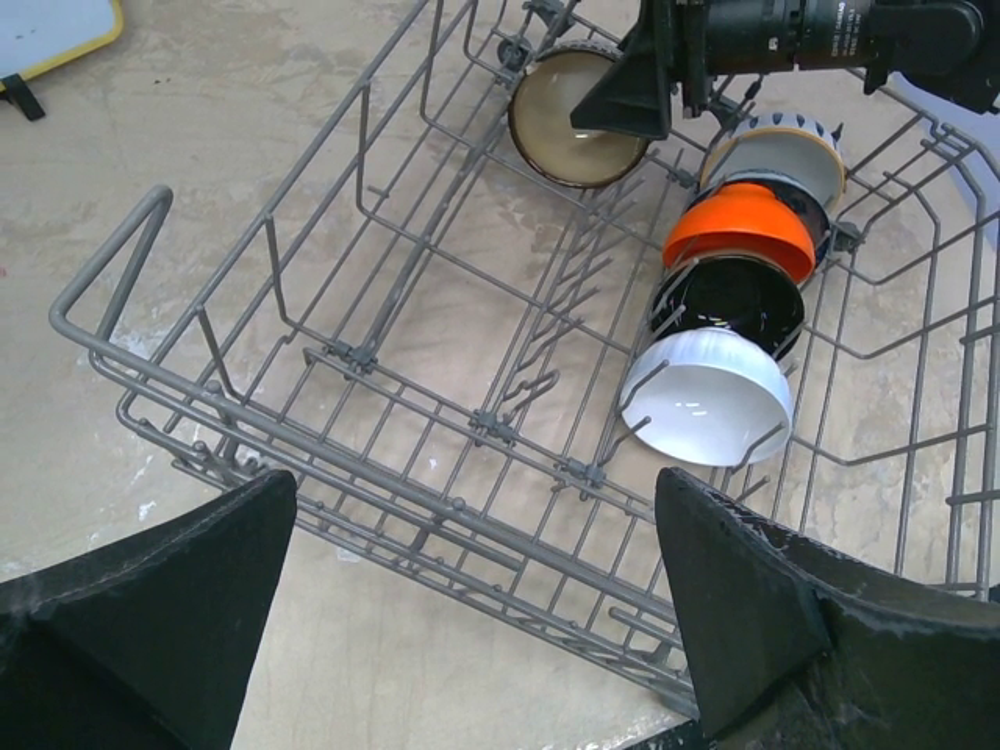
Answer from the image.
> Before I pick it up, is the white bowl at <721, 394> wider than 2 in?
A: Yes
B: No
A
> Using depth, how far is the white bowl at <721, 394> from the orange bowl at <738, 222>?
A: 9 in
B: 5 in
B
